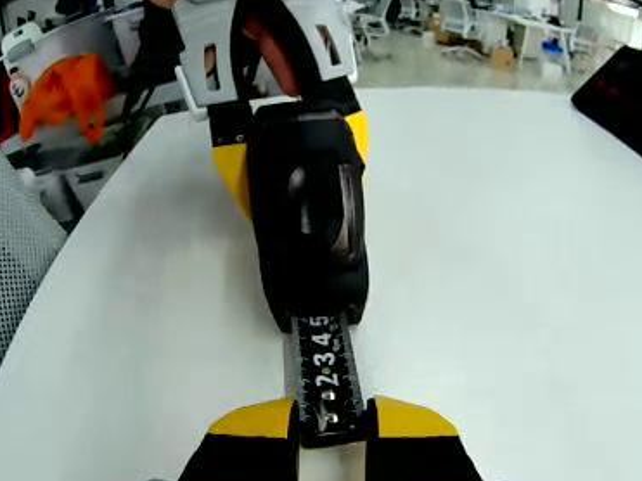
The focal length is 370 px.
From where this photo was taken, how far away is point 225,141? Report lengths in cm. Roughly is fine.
Point 225,141 sits about 17 cm away.

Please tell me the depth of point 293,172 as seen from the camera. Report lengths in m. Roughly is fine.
I'd say 0.13 m.

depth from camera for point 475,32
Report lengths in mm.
Maybe 3495 mm.

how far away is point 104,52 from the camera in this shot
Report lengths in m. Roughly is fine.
0.98 m.

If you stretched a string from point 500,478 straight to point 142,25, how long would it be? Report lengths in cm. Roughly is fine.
121 cm

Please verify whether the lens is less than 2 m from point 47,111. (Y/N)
Y

